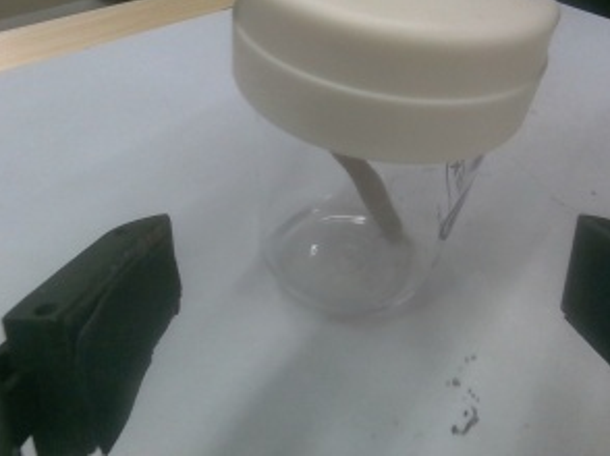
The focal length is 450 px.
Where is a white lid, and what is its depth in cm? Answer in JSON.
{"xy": [389, 67], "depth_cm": 8.9}
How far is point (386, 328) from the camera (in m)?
0.168
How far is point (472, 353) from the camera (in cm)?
16.4
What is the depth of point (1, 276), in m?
0.167
